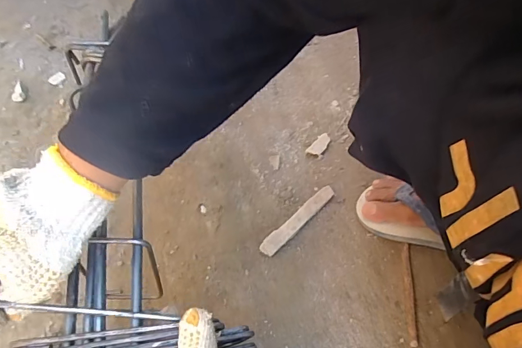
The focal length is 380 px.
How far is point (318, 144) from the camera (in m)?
0.622
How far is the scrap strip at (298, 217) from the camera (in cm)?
56.2
